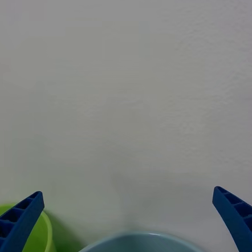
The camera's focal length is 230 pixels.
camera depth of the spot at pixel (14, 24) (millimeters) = 203
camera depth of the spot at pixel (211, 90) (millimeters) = 170
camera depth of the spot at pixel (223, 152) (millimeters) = 184
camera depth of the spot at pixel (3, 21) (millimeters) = 205
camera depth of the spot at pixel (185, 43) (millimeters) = 165
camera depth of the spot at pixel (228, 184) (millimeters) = 192
